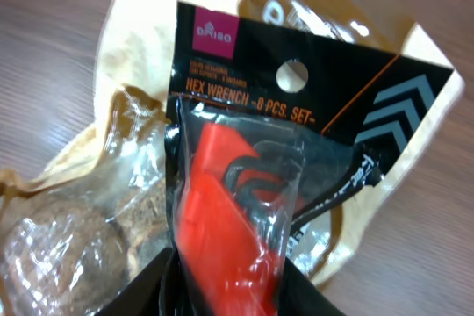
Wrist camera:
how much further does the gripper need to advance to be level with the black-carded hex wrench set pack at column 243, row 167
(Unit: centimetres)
0.8
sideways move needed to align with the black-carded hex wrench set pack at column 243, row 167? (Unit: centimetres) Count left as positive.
-0.7
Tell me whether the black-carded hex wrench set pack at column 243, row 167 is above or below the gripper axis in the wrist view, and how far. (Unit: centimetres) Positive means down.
-3.1
